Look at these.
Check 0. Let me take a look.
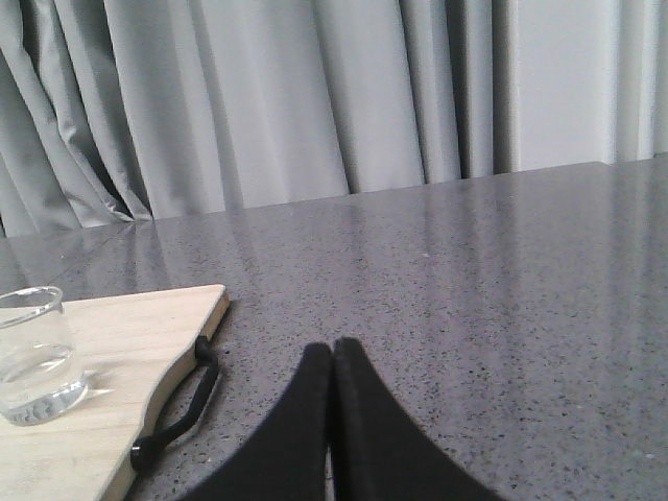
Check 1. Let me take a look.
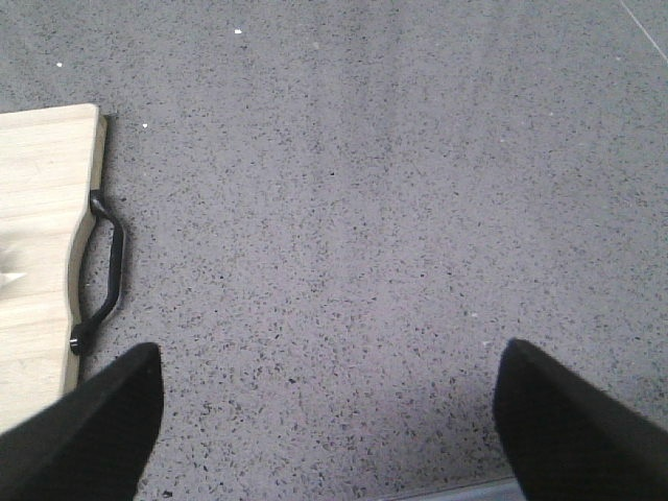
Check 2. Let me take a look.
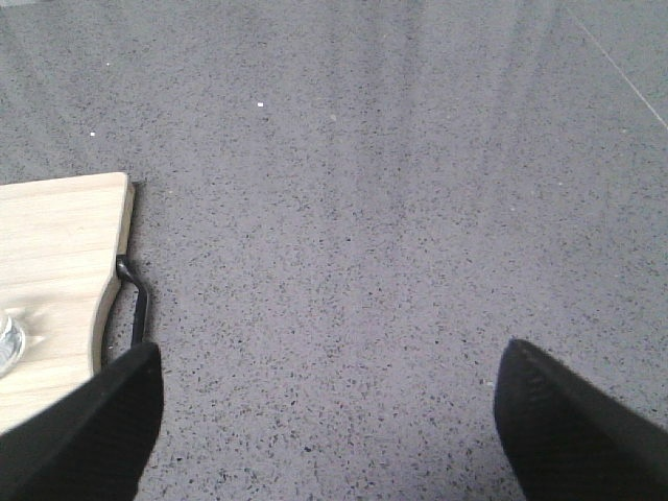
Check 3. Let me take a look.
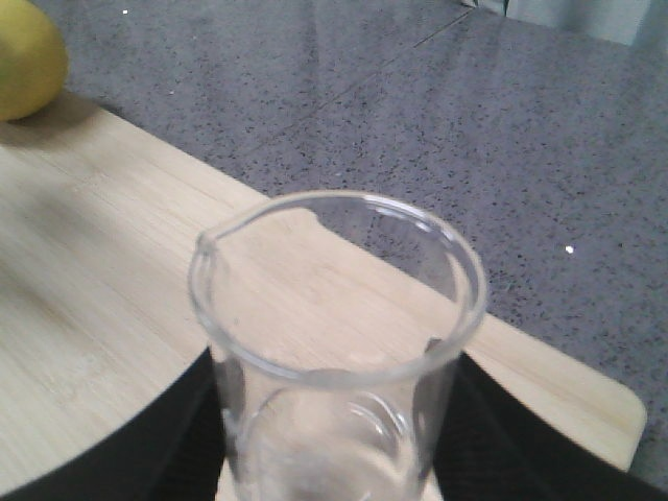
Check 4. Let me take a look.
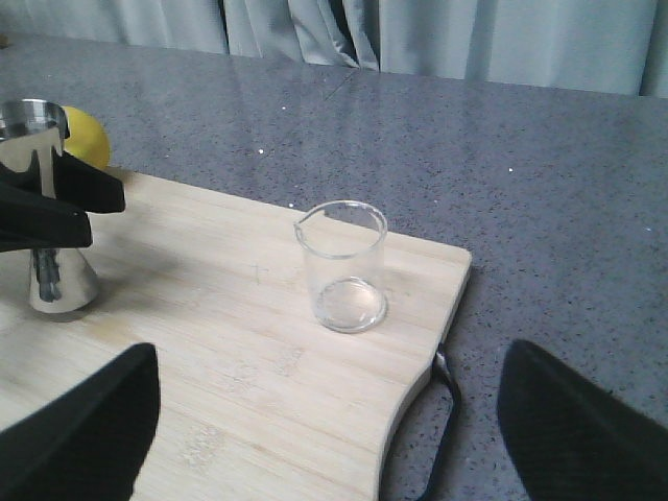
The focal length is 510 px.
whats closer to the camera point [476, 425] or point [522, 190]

point [476, 425]

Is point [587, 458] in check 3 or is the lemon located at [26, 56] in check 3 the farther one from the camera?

the lemon located at [26, 56] in check 3

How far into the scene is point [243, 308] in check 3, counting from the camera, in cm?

15.9 cm

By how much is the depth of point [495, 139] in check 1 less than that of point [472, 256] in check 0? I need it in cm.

7.3 cm

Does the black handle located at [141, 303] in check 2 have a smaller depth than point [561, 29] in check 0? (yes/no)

yes

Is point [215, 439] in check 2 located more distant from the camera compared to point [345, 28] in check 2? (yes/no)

no

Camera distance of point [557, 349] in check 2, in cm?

32.9 cm

